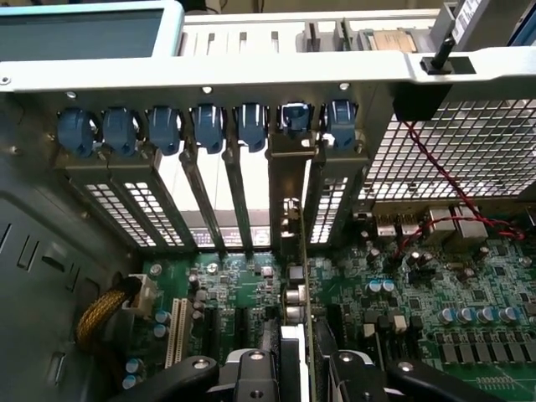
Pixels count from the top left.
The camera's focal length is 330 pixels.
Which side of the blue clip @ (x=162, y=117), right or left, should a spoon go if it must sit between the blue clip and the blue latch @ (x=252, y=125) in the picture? Right.
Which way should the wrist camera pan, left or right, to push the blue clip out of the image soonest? Right.
